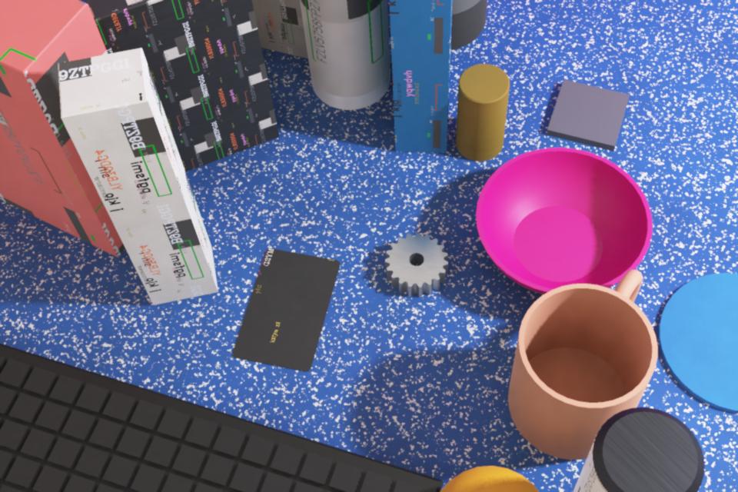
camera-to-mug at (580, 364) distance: 649 millimeters
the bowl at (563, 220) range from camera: 707 millimeters
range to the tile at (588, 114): 750 millimeters
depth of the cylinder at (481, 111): 691 millimeters
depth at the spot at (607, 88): 771 millimeters
